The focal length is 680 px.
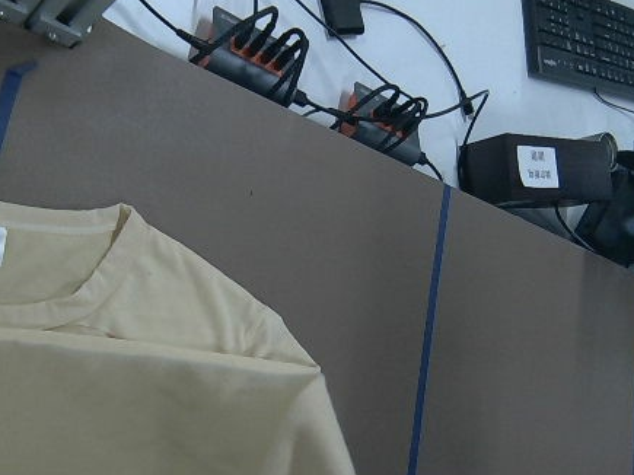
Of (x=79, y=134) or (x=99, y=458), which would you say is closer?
(x=99, y=458)

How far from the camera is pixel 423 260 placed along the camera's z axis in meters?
0.639

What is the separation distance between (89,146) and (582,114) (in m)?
0.815

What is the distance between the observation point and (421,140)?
80.7 centimetres

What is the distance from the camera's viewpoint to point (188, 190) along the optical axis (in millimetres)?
493

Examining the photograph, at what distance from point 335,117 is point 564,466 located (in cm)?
45.9

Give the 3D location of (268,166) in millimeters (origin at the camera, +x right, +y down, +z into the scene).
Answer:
(-38, -55, 539)

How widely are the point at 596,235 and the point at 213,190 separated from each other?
664 mm

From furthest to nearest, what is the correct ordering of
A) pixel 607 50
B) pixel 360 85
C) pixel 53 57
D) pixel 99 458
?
pixel 607 50 → pixel 360 85 → pixel 53 57 → pixel 99 458

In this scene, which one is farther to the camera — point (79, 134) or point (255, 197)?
point (255, 197)

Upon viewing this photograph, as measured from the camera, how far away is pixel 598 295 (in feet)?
2.703

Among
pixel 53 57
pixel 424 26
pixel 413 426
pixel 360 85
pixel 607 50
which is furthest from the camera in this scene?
pixel 607 50

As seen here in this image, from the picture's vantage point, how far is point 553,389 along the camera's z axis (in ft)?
2.449

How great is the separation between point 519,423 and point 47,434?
0.491m

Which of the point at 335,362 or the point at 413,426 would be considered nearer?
the point at 335,362

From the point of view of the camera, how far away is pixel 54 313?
0.419 m

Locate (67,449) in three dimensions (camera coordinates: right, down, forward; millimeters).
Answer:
(-150, 127, 396)

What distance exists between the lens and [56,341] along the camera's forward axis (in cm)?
40.4

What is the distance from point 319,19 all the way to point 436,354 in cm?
36.6

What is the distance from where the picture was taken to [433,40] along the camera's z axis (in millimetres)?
844

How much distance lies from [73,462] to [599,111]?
0.951 meters

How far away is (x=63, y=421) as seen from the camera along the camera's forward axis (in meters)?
0.398

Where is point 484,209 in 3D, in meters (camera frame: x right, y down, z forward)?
(0.172, -0.029, 0.703)
